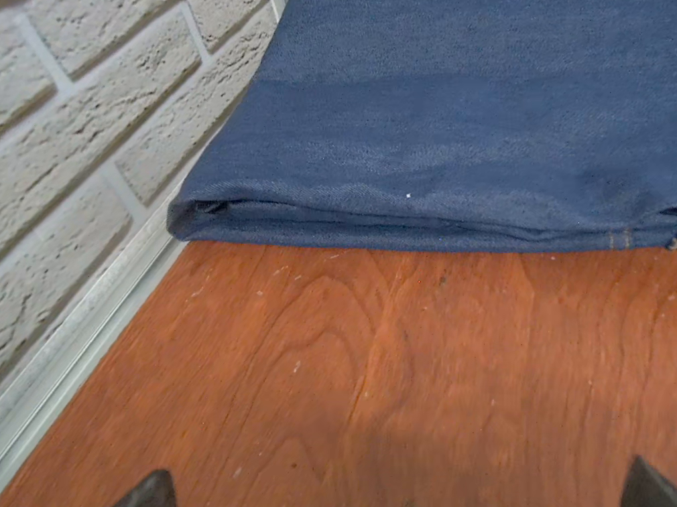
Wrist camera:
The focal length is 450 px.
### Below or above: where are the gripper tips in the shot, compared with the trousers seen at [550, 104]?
below

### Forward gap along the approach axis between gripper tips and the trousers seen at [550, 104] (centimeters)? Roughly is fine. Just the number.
20

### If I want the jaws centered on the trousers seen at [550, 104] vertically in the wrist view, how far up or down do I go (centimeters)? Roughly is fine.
up by 3

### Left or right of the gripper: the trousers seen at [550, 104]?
right

